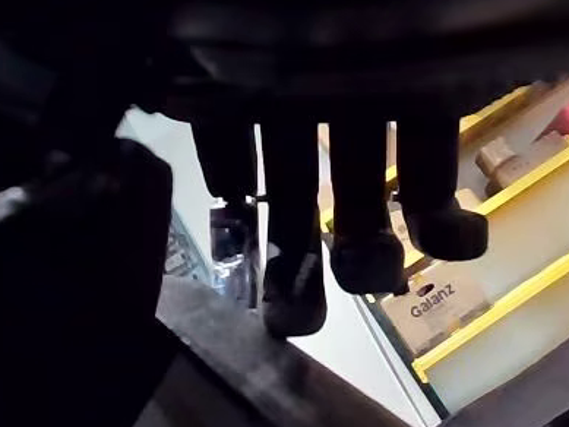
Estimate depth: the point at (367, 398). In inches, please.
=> 4 in from the camera.
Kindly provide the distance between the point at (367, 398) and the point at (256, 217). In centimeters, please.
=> I'd say 6 cm.
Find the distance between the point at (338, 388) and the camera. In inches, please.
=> Somewhere near 3 in.
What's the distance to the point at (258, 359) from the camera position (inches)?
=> That's 3 in.
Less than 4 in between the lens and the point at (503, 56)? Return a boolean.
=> True
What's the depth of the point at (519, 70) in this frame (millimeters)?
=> I'd estimate 59 mm.
